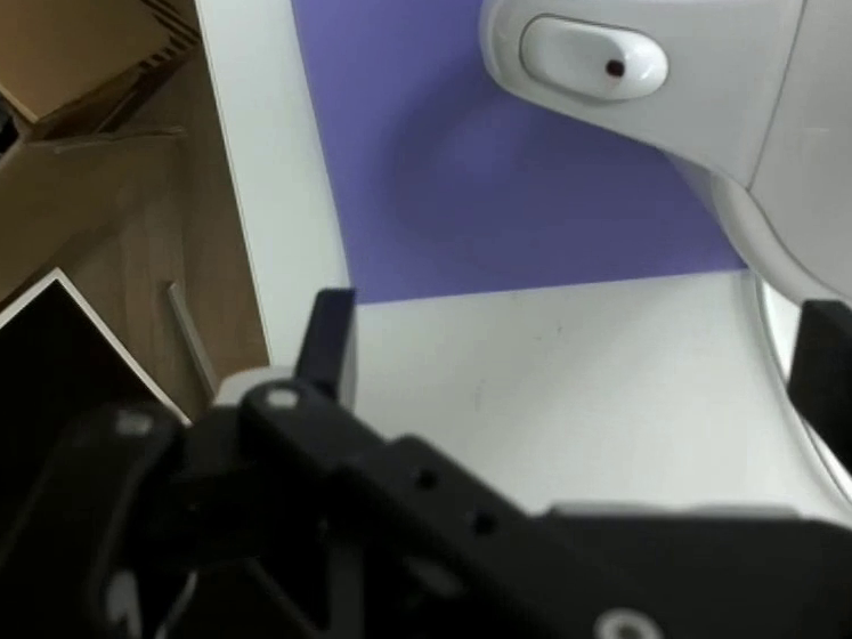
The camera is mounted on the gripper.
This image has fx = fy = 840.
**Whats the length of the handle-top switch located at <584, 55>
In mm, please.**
38

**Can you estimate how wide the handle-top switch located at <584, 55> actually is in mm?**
18

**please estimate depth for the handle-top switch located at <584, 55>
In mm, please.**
203

